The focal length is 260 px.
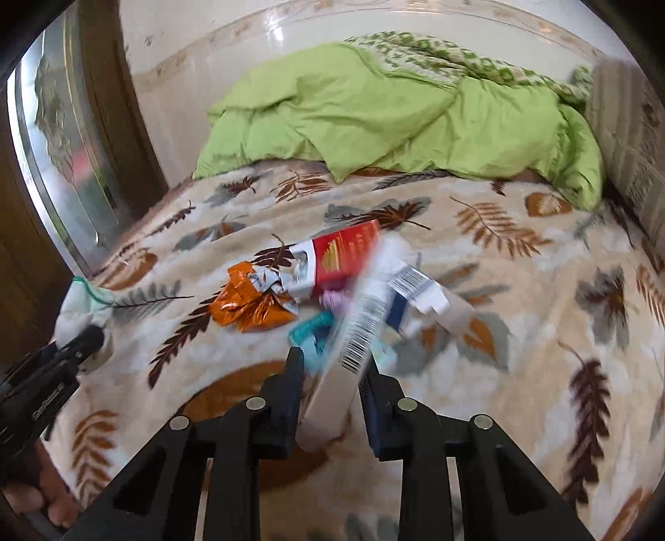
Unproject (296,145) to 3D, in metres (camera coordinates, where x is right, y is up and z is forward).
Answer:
(-0.066, 0.290, 0.465)

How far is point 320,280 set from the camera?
20.6cm

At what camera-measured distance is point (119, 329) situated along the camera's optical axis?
25.0 cm

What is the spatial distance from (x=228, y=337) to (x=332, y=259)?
122 millimetres

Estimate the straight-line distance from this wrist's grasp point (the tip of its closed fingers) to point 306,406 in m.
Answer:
0.035

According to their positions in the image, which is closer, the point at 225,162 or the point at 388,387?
the point at 388,387

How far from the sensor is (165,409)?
17.0 cm

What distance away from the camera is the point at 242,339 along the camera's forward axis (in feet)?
0.733

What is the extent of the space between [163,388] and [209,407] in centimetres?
5.9

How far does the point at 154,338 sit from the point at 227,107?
635 mm

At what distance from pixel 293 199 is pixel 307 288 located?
0.801 ft

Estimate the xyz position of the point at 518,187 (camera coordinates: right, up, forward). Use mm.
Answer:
(393, 207, 390)

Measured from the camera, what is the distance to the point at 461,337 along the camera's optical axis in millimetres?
193

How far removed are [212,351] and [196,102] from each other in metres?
1.036

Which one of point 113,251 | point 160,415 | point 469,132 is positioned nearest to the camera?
point 160,415

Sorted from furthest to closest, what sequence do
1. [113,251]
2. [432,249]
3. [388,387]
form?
[113,251], [432,249], [388,387]

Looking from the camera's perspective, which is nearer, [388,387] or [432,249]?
[388,387]

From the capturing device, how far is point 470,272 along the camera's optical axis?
0.243 m

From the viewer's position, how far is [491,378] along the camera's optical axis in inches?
6.23

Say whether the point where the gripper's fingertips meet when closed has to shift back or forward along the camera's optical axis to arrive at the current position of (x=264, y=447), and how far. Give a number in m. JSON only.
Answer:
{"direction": "back", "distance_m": 0.062}

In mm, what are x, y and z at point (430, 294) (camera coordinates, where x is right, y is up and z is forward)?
(83, -6, 194)

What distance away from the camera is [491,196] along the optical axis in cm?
36.3

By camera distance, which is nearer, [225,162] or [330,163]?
[330,163]

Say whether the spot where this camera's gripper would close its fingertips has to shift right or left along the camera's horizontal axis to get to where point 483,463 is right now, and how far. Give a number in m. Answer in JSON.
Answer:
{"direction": "right", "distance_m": 0.042}

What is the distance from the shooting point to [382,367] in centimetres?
16.9

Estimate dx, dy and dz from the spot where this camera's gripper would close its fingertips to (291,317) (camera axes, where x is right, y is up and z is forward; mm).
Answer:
(-34, 10, 98)

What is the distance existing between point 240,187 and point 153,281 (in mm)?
305
